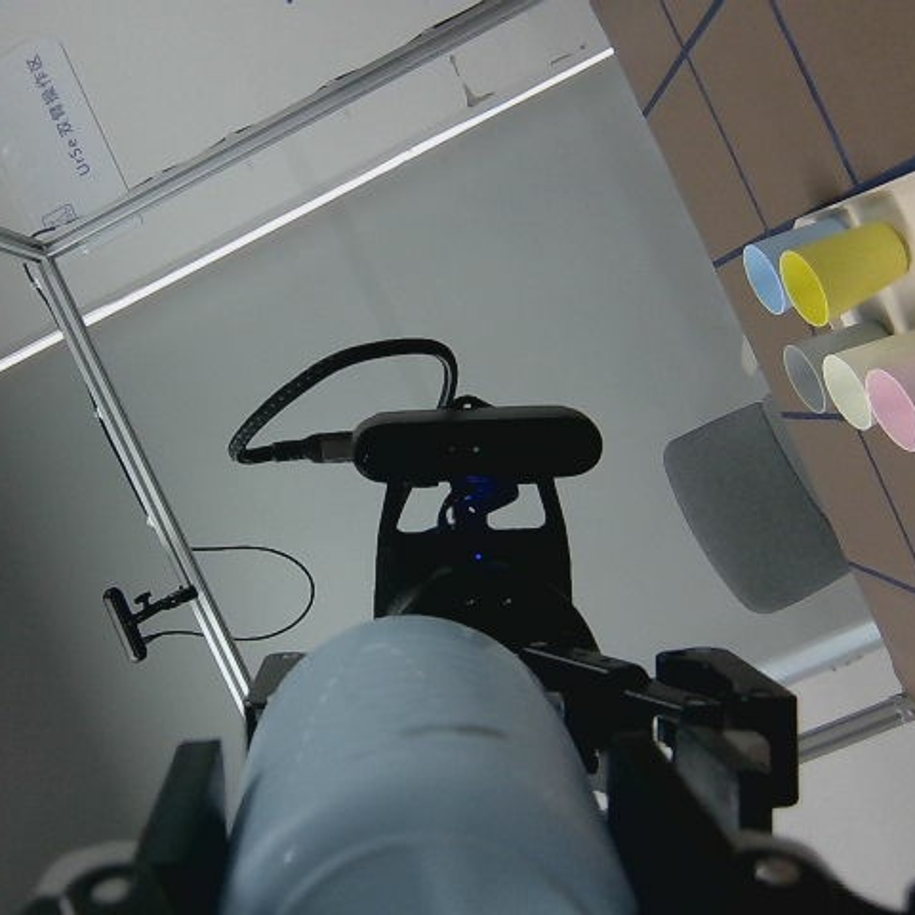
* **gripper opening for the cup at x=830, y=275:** 2.6 inches.
